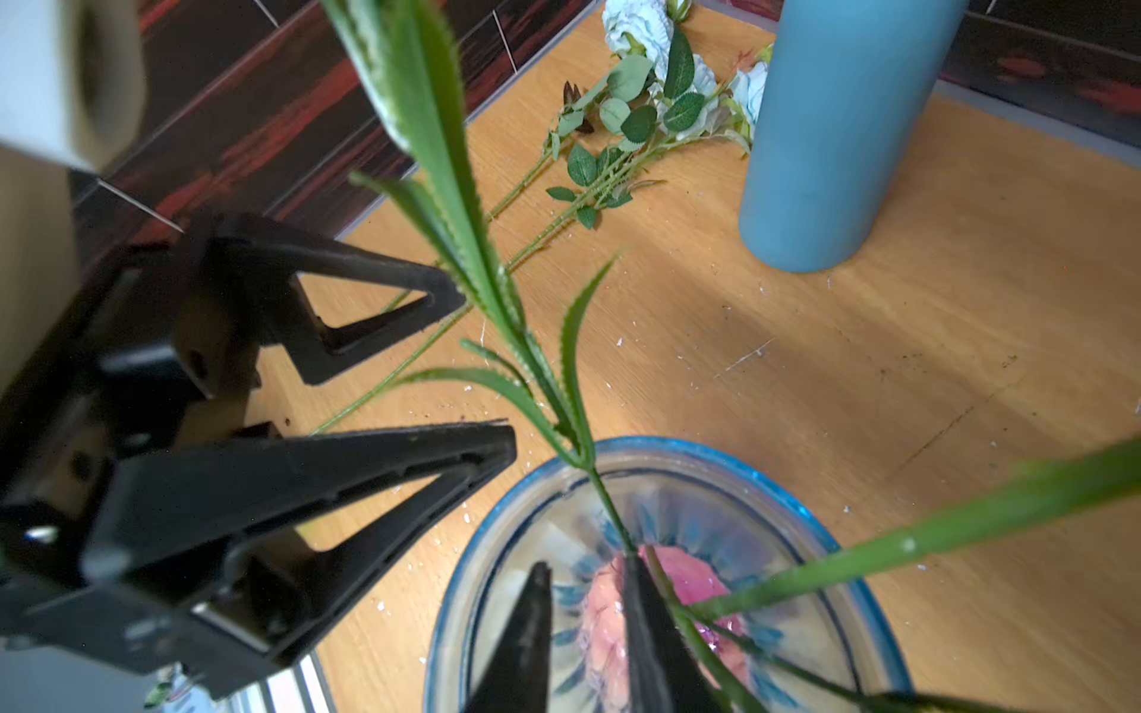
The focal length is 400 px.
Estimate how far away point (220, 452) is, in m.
0.077
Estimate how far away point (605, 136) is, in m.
0.444
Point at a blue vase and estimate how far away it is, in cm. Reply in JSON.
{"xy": [857, 57], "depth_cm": 20.0}
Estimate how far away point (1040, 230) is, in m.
0.296
